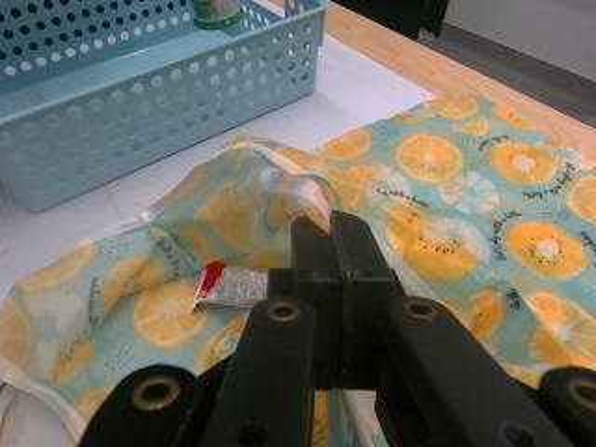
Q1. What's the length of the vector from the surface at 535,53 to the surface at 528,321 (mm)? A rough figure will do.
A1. 1657 millimeters

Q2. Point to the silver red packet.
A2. 237,285

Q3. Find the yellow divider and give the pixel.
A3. not in frame

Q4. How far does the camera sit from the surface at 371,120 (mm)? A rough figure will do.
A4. 364 millimeters

